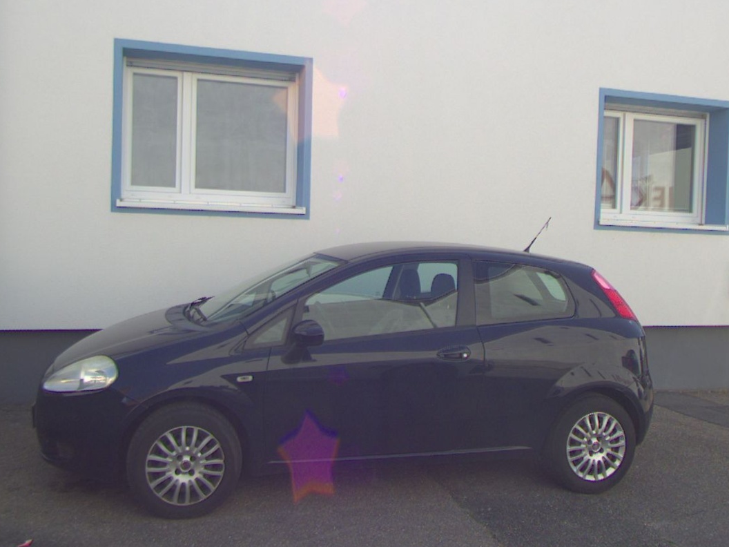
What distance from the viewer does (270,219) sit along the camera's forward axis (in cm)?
614

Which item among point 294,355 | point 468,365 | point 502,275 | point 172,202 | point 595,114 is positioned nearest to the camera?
point 294,355

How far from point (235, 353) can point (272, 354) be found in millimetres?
202

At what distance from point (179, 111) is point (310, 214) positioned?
1511 mm

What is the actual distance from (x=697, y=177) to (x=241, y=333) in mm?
6375

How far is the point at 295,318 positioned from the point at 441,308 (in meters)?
1.04

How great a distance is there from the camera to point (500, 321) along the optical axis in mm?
4122

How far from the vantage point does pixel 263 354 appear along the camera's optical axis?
372 cm

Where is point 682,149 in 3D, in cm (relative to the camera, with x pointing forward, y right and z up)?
(820, 376, 141)

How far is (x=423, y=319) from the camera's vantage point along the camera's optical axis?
4.32 m

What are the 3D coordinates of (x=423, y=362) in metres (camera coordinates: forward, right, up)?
(4.02, 0.34, -0.51)

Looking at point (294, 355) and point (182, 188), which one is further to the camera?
point (182, 188)

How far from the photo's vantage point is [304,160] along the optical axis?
623cm

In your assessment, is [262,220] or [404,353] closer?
[404,353]

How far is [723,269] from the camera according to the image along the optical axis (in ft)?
25.4

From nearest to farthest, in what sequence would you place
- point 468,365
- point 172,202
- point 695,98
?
point 468,365 < point 172,202 < point 695,98

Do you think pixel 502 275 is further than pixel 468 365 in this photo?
Yes

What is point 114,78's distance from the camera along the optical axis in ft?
18.8

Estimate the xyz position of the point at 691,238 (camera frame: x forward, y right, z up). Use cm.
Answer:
(759, 357, 37)

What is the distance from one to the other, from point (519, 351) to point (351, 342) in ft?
3.36

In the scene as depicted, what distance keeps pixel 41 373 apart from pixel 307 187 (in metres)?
2.77

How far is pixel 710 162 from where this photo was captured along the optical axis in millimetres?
7809

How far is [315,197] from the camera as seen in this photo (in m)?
6.24
